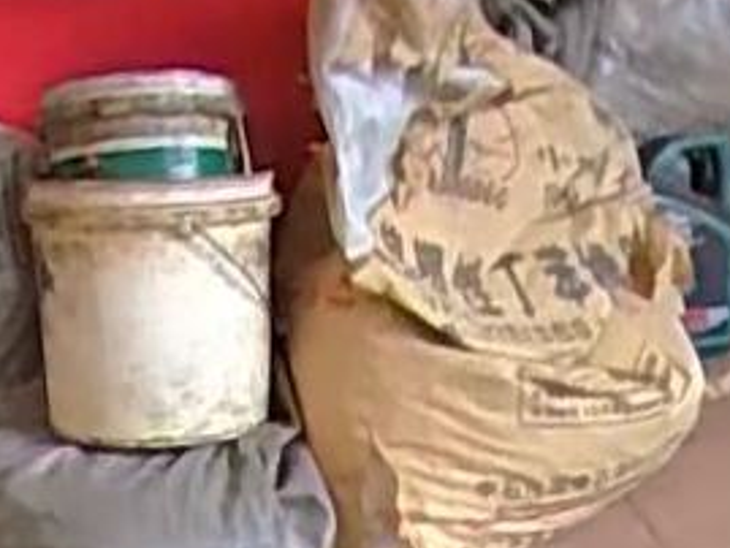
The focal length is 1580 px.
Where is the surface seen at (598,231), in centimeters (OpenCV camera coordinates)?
(28.0, -5.1, 193.3)

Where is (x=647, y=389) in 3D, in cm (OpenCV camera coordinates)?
(29.0, 11.9, 166.2)

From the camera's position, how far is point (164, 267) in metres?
1.626

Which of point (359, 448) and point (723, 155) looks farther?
point (723, 155)

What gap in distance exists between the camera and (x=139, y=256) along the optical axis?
1601mm

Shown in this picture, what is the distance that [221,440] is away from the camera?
1.623 m

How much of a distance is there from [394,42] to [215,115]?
21.9 centimetres

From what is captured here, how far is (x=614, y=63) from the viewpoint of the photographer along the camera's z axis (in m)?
2.465

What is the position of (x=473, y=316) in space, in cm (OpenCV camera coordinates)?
(12.0, 4.7, 178.3)

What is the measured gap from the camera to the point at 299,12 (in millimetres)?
2165

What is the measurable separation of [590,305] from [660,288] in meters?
0.165

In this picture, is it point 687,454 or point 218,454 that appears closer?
point 218,454

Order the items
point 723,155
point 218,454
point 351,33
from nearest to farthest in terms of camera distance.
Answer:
point 218,454, point 351,33, point 723,155

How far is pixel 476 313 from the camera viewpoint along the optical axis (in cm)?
178.8

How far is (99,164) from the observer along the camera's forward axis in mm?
1651

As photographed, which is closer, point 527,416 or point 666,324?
point 527,416

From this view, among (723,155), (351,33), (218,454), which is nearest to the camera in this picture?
(218,454)

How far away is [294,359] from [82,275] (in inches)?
9.31

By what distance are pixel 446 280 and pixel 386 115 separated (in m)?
0.224

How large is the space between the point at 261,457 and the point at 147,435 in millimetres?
117

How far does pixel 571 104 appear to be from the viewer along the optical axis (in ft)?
6.815

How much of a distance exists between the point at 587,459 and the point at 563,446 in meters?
0.035

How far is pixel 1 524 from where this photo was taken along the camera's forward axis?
1.490 meters
